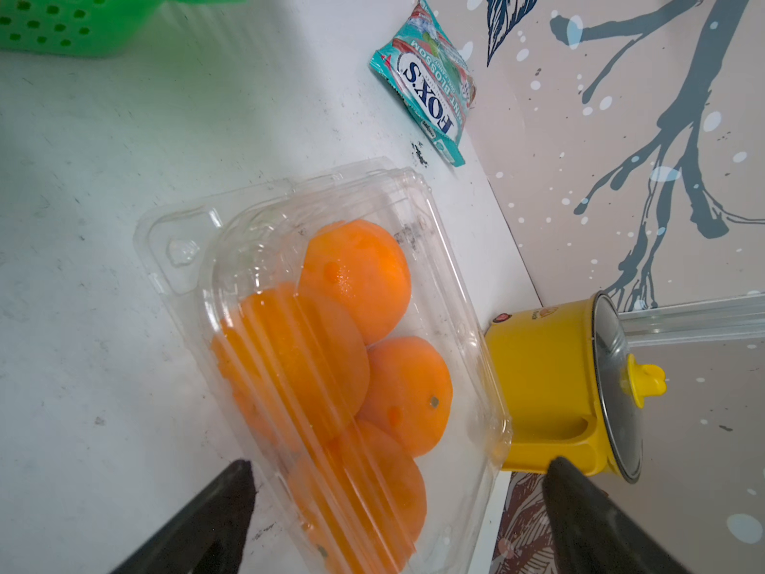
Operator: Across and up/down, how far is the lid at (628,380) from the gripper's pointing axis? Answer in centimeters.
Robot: Right by 21.3 centimeters; down by 12.2 centimeters
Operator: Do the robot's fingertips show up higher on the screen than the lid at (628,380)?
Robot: No
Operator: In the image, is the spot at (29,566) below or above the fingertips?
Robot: Below
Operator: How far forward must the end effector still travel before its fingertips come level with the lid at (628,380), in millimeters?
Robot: 179 millimeters
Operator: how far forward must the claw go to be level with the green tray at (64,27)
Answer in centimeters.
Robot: 10.4 centimeters
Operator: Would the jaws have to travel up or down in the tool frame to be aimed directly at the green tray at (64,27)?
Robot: Up
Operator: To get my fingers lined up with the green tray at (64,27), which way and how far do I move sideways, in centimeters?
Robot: Left by 14.3 centimeters
